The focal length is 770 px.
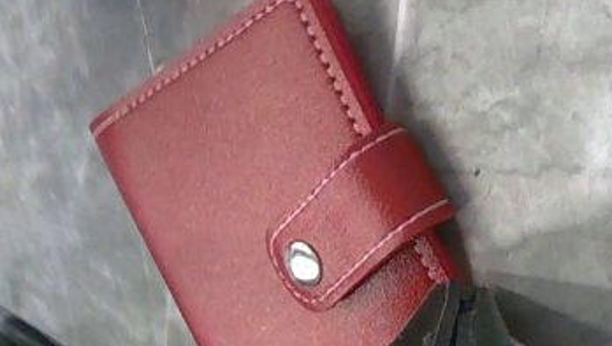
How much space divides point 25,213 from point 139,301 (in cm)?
11.8

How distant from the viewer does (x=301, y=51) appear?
0.508 ft

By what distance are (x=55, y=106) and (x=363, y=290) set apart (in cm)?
20.8

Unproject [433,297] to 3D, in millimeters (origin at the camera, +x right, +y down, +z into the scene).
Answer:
(22, 21, 129)

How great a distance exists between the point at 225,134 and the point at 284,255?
29 mm

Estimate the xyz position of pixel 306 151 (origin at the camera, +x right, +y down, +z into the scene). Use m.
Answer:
(0.001, -0.004, 0.157)

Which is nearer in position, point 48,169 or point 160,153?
point 160,153

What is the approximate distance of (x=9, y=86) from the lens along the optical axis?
368mm

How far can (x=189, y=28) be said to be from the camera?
223mm

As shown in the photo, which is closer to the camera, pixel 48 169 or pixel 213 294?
pixel 213 294

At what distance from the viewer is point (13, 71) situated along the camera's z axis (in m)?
0.36

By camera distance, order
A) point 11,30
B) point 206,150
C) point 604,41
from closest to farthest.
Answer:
point 604,41 → point 206,150 → point 11,30

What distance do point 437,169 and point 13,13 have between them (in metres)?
0.24

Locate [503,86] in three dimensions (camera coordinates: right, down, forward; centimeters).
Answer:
(3.5, -1.5, 13.2)

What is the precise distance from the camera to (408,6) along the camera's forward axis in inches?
5.82

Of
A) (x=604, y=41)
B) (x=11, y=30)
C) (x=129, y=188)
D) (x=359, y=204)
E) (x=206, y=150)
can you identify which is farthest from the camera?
(x=11, y=30)

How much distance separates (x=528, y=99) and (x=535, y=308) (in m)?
0.04

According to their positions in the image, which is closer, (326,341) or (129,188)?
(326,341)

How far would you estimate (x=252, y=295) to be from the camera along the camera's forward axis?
0.17m

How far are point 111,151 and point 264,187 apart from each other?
49mm

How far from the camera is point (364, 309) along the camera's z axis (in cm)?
15.5

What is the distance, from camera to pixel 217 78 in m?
0.17

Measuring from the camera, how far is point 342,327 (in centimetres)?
16.0
